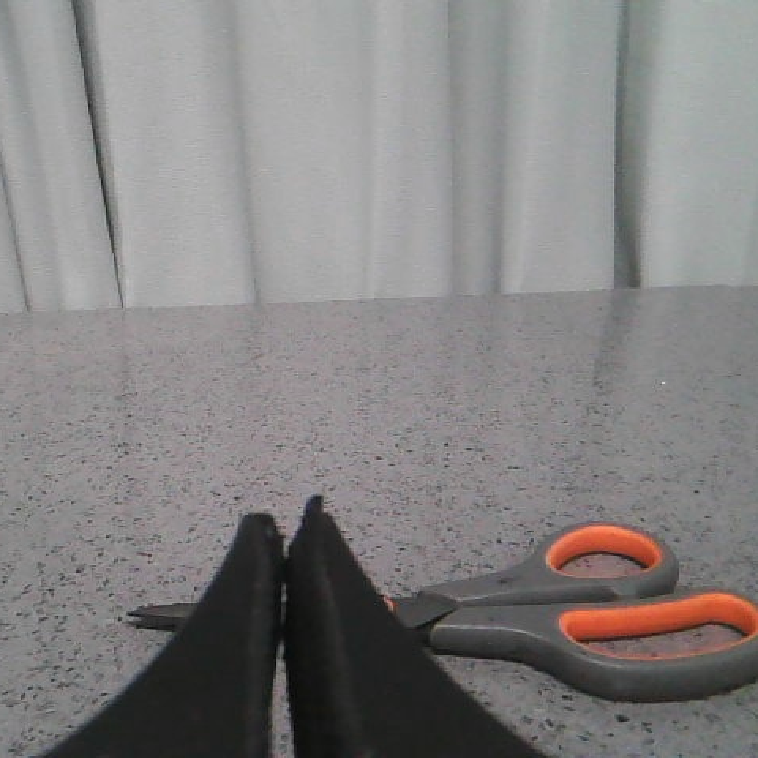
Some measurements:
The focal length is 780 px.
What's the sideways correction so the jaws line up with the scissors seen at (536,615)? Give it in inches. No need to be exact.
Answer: 3 in right, more or less.
